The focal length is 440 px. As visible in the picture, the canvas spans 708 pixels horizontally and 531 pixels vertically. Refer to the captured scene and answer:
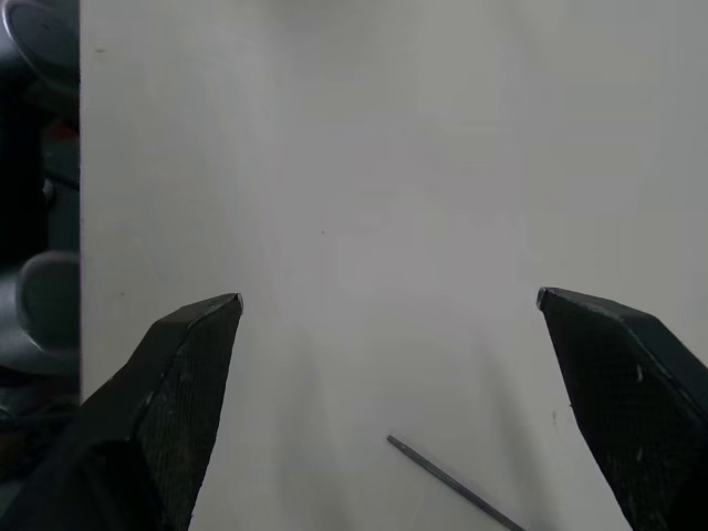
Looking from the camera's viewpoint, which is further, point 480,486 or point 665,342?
point 480,486

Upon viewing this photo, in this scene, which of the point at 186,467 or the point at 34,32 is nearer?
the point at 186,467

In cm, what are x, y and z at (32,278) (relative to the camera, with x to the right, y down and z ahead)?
(-24.3, 1.0, 33.0)

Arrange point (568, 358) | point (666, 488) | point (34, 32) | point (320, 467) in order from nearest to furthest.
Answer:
point (666, 488) < point (568, 358) < point (320, 467) < point (34, 32)

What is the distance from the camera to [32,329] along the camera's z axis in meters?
0.323

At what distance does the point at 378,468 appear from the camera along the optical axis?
6.67 inches

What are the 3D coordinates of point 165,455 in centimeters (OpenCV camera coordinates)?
(-2.6, 2.7, 6.2)

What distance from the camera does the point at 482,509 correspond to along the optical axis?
168 mm

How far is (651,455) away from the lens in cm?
6.4

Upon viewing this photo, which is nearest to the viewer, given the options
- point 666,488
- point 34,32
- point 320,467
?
point 666,488

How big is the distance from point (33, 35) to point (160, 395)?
0.426 meters

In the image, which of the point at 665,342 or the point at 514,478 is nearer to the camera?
the point at 665,342

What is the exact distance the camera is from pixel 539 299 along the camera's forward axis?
0.102 meters

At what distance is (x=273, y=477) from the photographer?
0.528ft

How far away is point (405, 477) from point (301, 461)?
0.041m

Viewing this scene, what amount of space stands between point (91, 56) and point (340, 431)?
0.223 metres

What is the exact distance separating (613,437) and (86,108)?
0.815 ft

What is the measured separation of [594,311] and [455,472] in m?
0.118

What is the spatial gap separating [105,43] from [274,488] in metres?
0.232

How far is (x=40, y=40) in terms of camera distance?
14.05 inches

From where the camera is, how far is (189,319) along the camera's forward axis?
7.7 centimetres

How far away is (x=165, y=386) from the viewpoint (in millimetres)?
63

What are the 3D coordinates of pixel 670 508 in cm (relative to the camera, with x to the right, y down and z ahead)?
(4.5, 3.4, 6.1)
